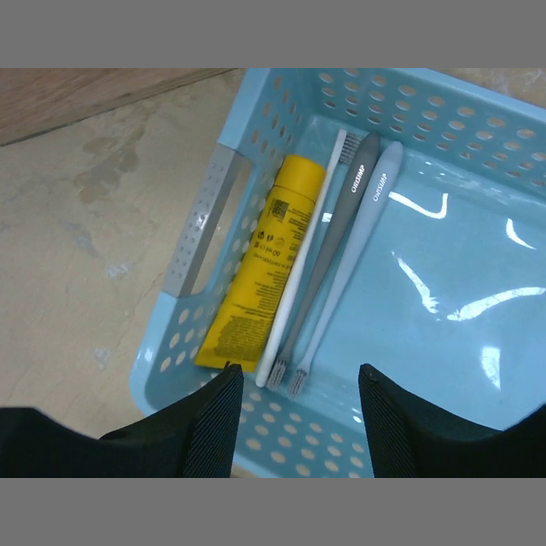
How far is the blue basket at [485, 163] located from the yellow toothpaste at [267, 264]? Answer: About 5.7 inches
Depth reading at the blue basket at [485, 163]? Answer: About 8.2 inches
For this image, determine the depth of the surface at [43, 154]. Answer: About 12.2 inches
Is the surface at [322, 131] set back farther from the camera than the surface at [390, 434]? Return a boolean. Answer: True
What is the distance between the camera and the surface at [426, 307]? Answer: About 9.4 inches
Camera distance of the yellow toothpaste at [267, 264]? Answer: About 9.3 inches
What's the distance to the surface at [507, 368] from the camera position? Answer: About 9.0 inches
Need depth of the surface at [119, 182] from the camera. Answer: About 11.6 inches
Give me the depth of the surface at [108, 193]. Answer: About 11.7 inches
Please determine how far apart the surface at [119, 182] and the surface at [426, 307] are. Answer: About 9.6 inches
